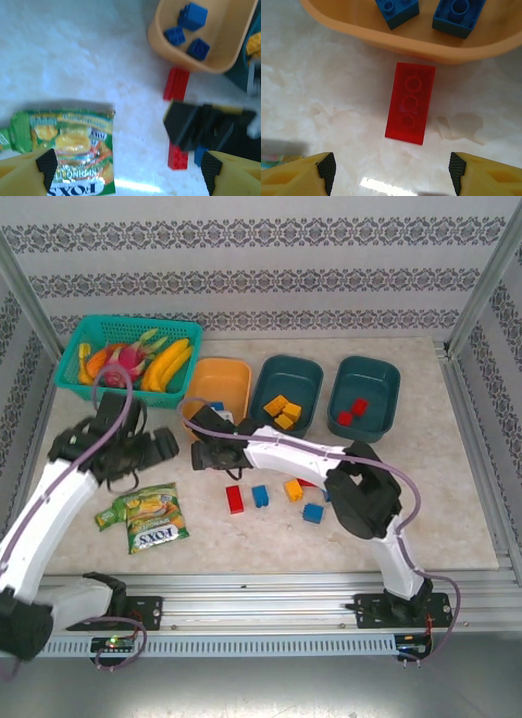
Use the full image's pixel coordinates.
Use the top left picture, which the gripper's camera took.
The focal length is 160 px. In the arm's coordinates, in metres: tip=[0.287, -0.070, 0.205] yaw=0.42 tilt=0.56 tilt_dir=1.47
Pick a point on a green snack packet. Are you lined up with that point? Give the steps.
Green snack packet: pixel (77, 147)
Where the gripper would land: (97, 122)
Error right in the image ≈ -0.030 m
Error up in the image ≈ -0.036 m
Image right, in the arm's axes = (cos(yaw), sin(yaw)) = (cos(0.42), sin(0.42)) = (0.913, 0.408)
Image up, in the arm's axes = (-sin(yaw), cos(yaw)) = (-0.408, 0.913)
Move = error right × image right + error up × image up = -0.030 × (0.913, 0.408) + (-0.036) × (-0.408, 0.913) = (-0.013, -0.045) m
Target = tip + move = (0.287, -0.070) + (-0.013, -0.045) = (0.274, -0.115) m
Length of the move = √((-0.013)² + (-0.045)²) = 0.047 m
Lined up (within 0.02 m)? 0.047 ≥ 0.02, so no
